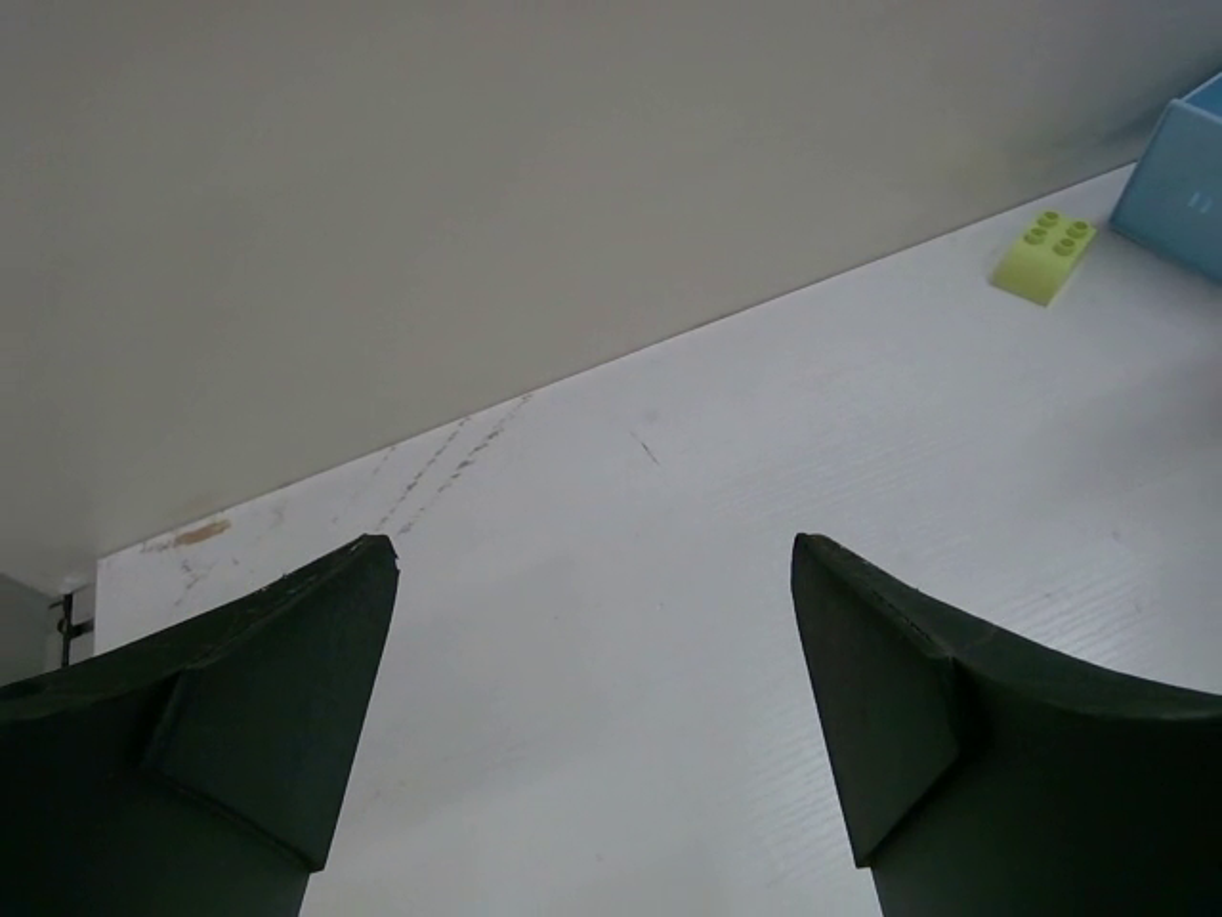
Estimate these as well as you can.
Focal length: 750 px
<question>From end to end, how long is the yellow-green lego seen at 1037,266 (millimeters)?</question>
<answer>about 52 millimeters</answer>
<question>Width of the yellow-green lego seen at 1037,266 greater than 50 millimeters?</question>
<answer>no</answer>
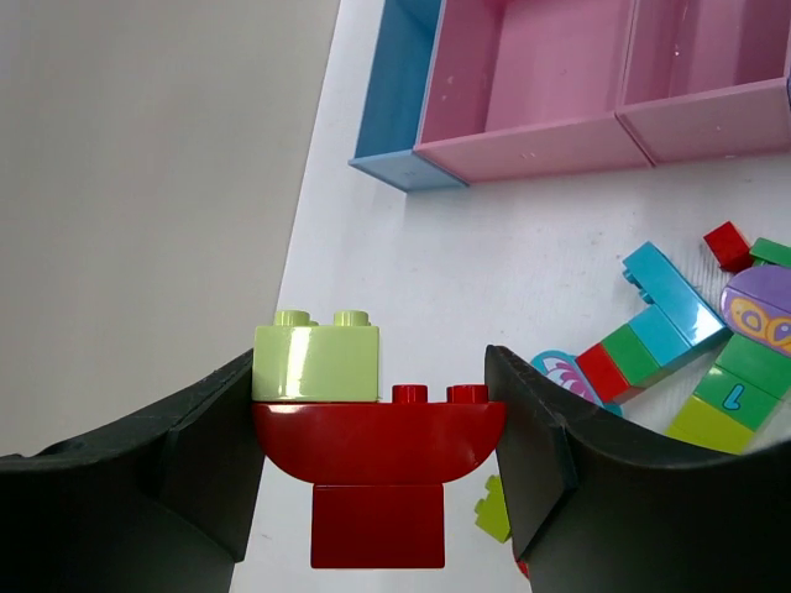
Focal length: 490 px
<question>From end to end, how long is the red plastic brick seen at 366,525 (millimeters)?</question>
<answer>about 32 millimeters</answer>
